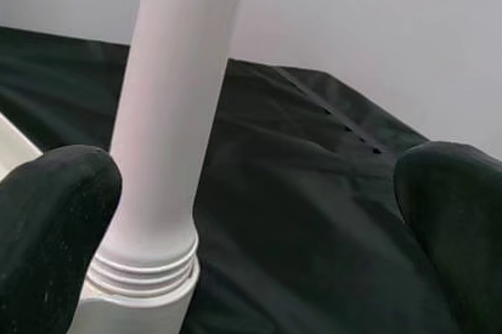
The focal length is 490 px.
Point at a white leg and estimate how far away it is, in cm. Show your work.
Position in the image: (142, 276)
Opposite edges: (123, 87), (216, 107)
Size in the image = √((216 - 123)² + (107 - 87)²) = 95 px
Actual size ≈ 3.6 cm
Depth = focal length · actual size / size in the image = 490 · 3.6 / 95 = 18.6 cm
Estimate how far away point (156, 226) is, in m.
0.190
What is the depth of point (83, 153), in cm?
8.7
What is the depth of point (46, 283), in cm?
6.7
